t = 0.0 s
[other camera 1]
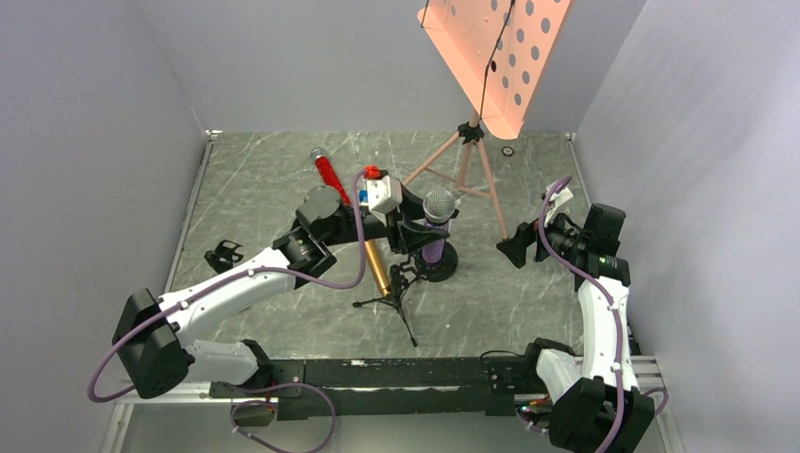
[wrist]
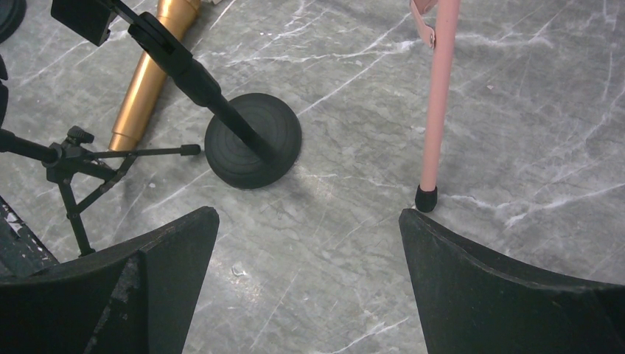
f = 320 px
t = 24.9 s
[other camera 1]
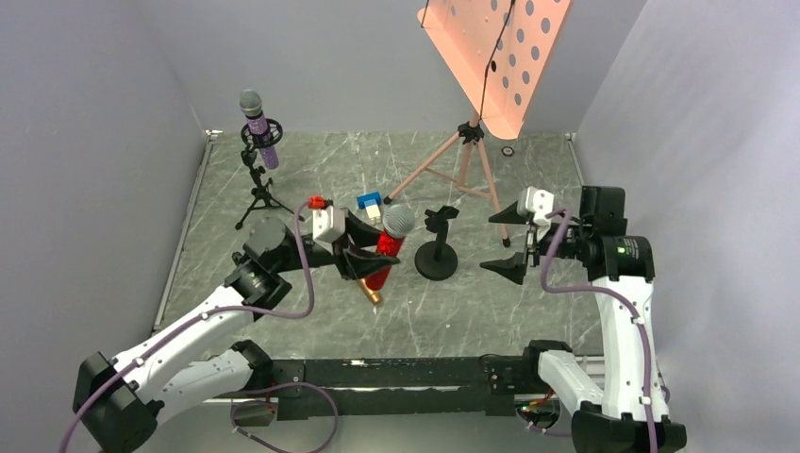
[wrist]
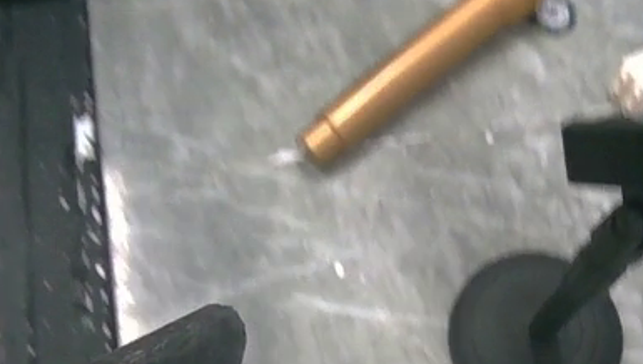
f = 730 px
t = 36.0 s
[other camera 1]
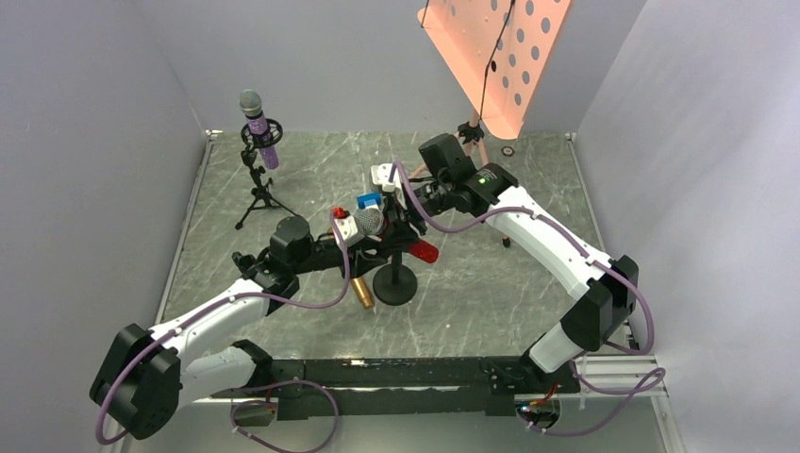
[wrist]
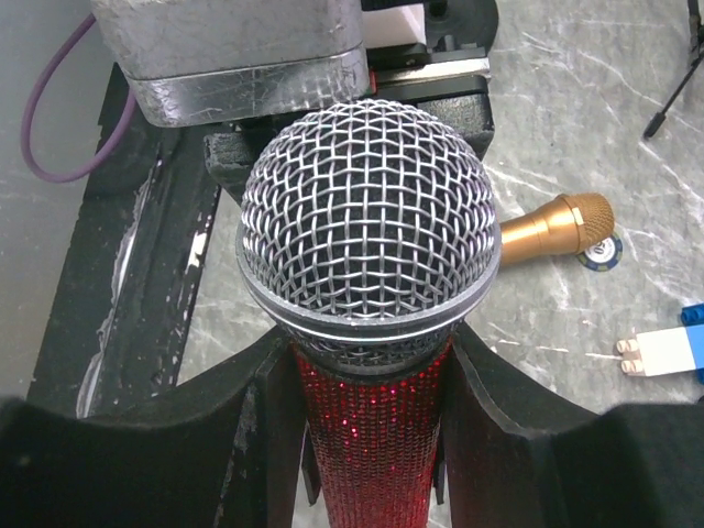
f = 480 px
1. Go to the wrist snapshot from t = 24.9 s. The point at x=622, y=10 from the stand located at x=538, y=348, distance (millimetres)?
roughly 295 millimeters
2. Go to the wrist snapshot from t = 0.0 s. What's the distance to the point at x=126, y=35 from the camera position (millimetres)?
roughly 441 millimeters
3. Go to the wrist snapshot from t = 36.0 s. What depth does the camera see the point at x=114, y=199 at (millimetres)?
roughly 442 millimeters
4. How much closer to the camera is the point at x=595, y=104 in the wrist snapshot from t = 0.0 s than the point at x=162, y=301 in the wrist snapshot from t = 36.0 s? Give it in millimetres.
113 millimeters
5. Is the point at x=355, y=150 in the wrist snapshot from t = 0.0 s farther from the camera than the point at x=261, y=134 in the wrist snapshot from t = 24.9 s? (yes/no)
no
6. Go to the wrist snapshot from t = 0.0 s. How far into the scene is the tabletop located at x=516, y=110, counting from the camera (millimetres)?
roughly 320 millimeters
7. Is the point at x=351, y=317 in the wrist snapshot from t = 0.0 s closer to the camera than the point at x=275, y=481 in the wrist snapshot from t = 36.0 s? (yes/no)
no
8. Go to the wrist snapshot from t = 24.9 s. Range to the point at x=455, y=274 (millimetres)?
roughly 457 millimeters
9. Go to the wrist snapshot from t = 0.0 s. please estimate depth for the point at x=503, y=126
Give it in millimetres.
roughly 319 millimeters
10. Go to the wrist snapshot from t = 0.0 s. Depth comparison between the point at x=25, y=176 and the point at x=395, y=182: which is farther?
the point at x=25, y=176
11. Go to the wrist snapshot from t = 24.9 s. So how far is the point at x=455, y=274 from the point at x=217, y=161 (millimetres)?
roughly 173 millimeters
